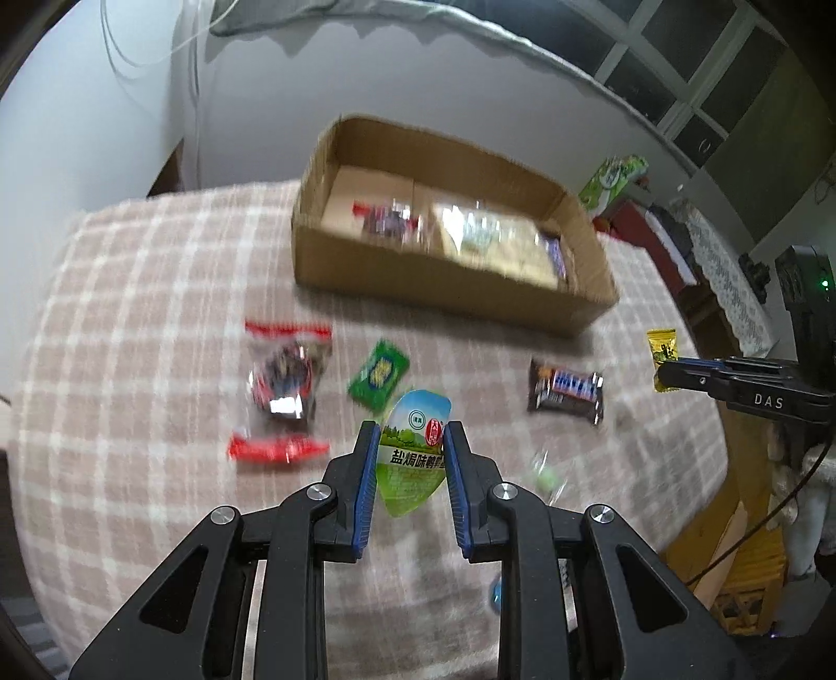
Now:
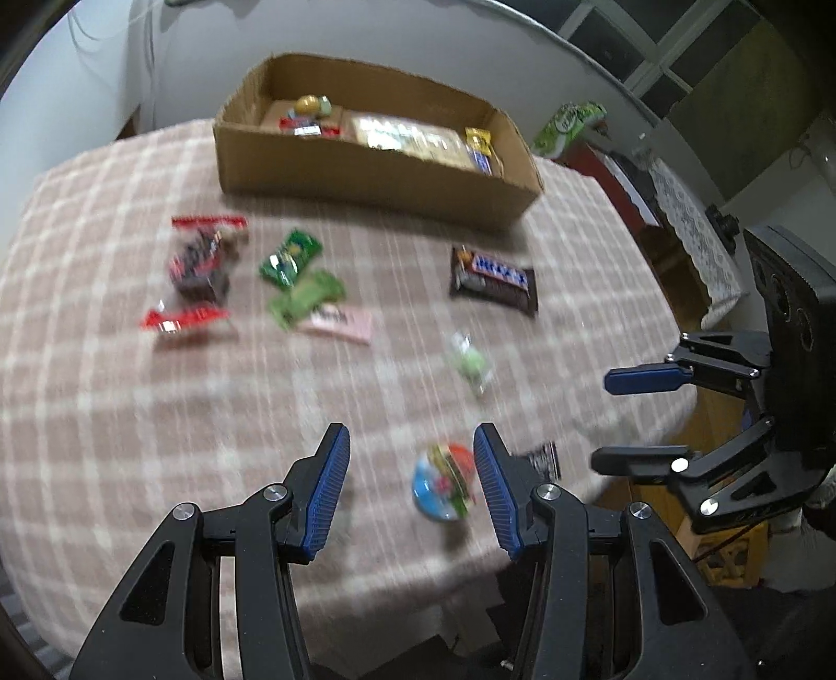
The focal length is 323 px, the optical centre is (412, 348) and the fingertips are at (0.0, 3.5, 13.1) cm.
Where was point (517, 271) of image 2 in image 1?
[588, 381]
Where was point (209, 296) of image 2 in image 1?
[301, 424]
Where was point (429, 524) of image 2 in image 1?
[499, 619]
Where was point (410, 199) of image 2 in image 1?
[493, 309]
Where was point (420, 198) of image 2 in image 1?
[504, 309]
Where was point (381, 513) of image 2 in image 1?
[462, 614]
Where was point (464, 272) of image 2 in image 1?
[545, 391]
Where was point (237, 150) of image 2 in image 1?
[319, 252]
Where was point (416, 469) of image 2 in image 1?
[494, 579]
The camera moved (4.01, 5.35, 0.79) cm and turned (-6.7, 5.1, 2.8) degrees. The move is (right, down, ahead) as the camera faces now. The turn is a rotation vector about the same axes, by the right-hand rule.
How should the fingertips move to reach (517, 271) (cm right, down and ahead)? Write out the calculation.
Same point in image 1: (588, 381)
Lens distortion: too large to triangulate
Depth by eye: about 23.8 cm
Right of the camera: about 8.3 cm
Down from the camera: about -6.0 cm
From the fingertips = (right, down, depth) - fingertips = (8.3, -6.0, 23.8) - (0.0, 3.5, 13.1) = (8.3, -9.5, 10.7) cm
If I closed now, would that point be between the fingertips? no
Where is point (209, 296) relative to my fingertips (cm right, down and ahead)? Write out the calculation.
Same point in image 1: (301, 424)
Lens distortion: too large to triangulate
Depth by eye: about 15.3 cm
Right of the camera: about -11.4 cm
Down from the camera: about -2.9 cm
From the fingertips = (right, down, depth) - fingertips = (-11.4, -2.9, 15.3) - (0.0, 3.5, 13.1) = (-11.4, -6.4, 2.2) cm
If I closed now, would that point be between the fingertips? no
